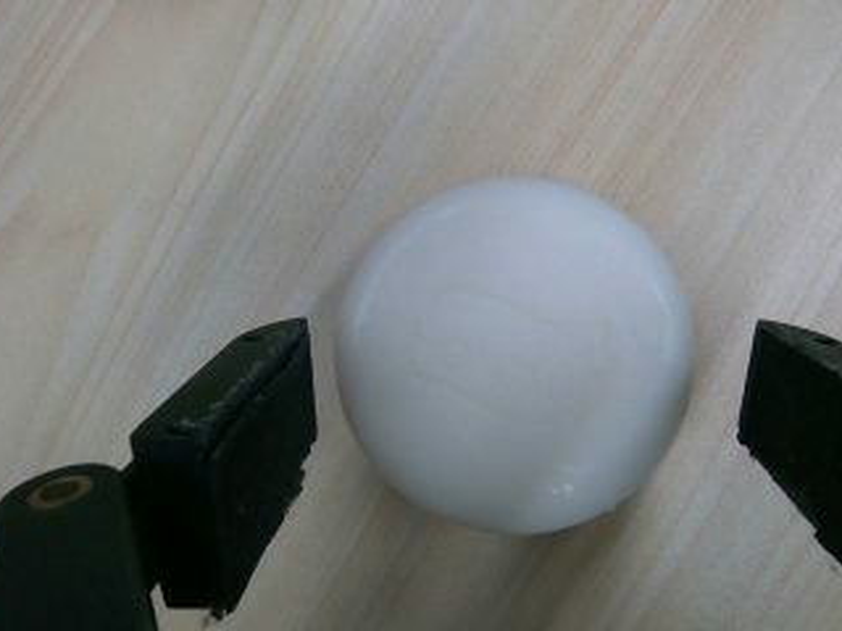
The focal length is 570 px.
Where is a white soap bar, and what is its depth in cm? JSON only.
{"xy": [517, 356], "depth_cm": 9.6}
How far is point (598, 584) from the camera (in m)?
0.130
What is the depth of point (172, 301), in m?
0.136
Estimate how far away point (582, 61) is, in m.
0.132
